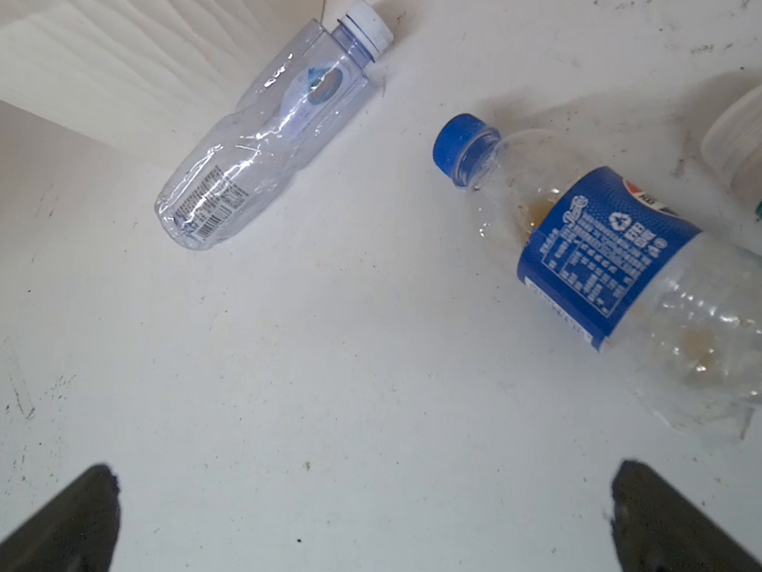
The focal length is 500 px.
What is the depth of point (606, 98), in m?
0.256
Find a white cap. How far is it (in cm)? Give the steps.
Position in the image: (366, 29)
Opposite edges: (350, 7), (387, 50)
Size in the image = √((387 - 350)² + (50 - 7)²) = 57 px
Physical size ≈ 3.2 cm
Depth = focal length × physical size / size in the image = 500 × 3.2 / 57 = 28.1 cm
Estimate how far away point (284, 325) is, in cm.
30.6
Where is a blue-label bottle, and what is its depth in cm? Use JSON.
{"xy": [615, 261], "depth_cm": 17.5}
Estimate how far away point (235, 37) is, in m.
0.308
